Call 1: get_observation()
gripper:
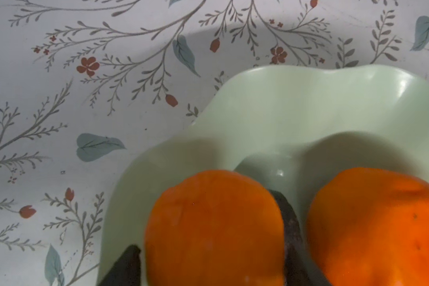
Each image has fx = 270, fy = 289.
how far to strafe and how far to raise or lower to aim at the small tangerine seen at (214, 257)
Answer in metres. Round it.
Move 0.00 metres to the right and 0.01 metres up to align with the small tangerine seen at (214, 257).

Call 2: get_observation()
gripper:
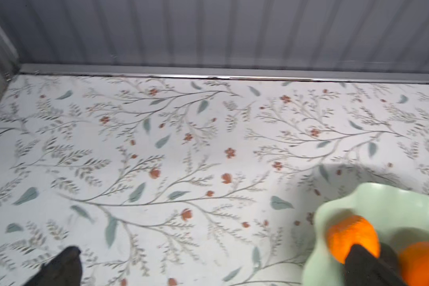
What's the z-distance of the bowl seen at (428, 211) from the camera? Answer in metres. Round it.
Somewhere near 0.32 metres.

